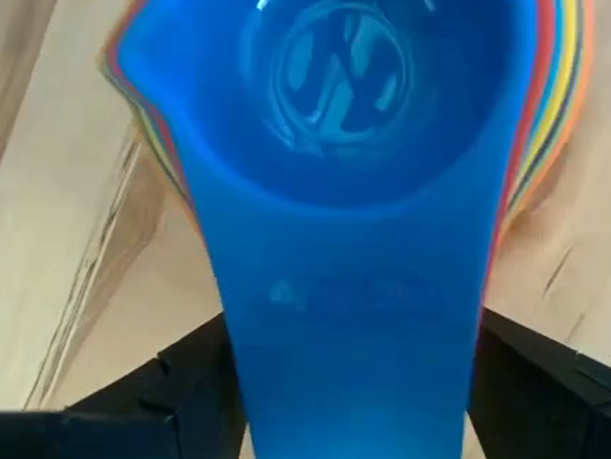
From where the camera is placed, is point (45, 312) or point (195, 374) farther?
point (45, 312)

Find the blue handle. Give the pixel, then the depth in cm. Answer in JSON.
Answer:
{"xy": [347, 308], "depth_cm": 7.2}

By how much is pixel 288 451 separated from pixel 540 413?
0.045 meters

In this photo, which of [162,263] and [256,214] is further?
[162,263]

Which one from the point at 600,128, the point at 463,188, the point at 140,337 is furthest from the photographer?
the point at 140,337

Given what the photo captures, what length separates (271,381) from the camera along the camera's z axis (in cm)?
7.8

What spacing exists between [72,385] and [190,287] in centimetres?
5.5

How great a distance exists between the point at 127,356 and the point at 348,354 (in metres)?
0.102

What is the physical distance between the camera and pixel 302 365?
0.077 m

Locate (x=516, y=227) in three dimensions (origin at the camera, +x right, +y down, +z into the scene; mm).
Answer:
(62, -1, 131)

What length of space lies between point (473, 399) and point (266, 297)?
0.162 ft

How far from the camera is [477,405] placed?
3.48 inches

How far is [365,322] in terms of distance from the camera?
0.240ft

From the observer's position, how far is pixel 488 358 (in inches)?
3.30

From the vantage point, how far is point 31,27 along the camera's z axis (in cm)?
14.8

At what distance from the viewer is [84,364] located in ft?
0.499

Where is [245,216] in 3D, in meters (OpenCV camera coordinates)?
(-0.009, -0.002, 0.069)

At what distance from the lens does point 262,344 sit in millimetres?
75
